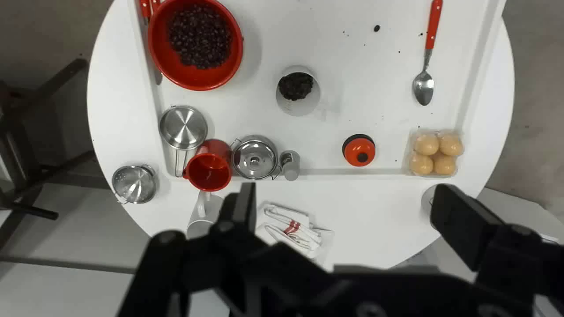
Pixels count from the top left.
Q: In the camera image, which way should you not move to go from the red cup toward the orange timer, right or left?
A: left
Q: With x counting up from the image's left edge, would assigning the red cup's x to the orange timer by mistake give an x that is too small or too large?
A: too small
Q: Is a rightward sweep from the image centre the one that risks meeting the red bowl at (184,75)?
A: no
